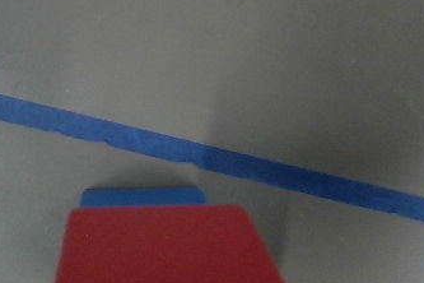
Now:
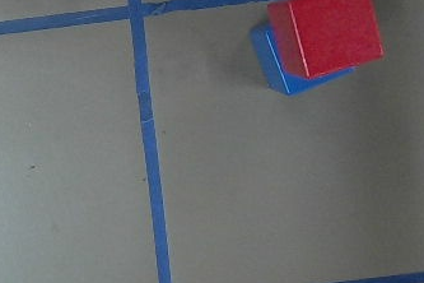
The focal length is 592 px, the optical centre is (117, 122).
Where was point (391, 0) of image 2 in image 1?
[347, 231]
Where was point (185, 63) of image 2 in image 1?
out of view
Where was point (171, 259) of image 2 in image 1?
out of view
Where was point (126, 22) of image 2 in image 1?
out of view
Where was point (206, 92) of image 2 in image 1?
out of view
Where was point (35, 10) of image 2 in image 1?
out of view
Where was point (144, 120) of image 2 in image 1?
out of view
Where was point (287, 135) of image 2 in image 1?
out of view
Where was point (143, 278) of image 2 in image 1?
out of view
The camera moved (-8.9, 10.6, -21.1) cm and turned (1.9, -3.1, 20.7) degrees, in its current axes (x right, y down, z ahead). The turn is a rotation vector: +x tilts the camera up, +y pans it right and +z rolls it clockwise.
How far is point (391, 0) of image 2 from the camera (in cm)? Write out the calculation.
In image 1: (347, 231)
Lens distortion: small
Corrected for the turn = (347, 231) rotated by (-1.9, 3.1, -20.7) degrees = (413, 157)
Shift in y = 157 - 0 = 157 px
Pixels from centre = 157 - 122 = 35 px
Depth = (focal length * move down - pixels from centre * move ahead) / shift = (592 * 10.6 - 35 * (-21.1)) / 157 = (6275.2 - (-738.5)) / 157 = 7013.7 / 157 = 44.7 cm
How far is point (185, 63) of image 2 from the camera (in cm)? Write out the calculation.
In image 1: out of view, so can't triangulate
Depth ≈ 45.2 cm
